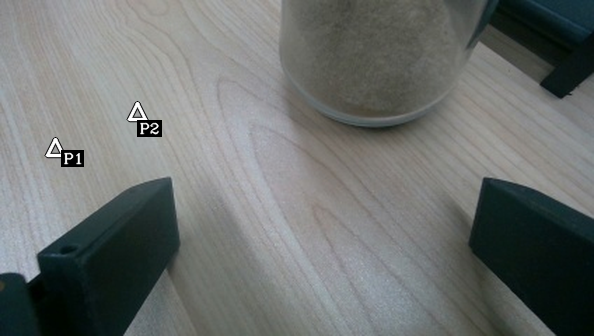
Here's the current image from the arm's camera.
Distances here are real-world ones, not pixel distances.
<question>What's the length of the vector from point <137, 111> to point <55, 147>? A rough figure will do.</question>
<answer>3 centimetres</answer>
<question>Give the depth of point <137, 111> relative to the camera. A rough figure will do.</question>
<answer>13 centimetres</answer>
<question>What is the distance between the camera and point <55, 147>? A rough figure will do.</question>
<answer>12 centimetres</answer>
